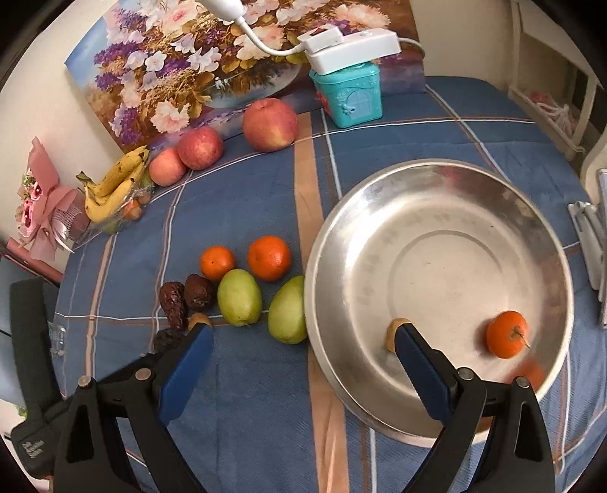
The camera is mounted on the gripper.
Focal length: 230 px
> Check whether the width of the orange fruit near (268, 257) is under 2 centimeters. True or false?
false
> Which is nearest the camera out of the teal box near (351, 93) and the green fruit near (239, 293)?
green fruit
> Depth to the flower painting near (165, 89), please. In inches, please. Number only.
10.2
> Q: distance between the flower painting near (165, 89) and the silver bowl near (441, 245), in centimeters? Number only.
45.4
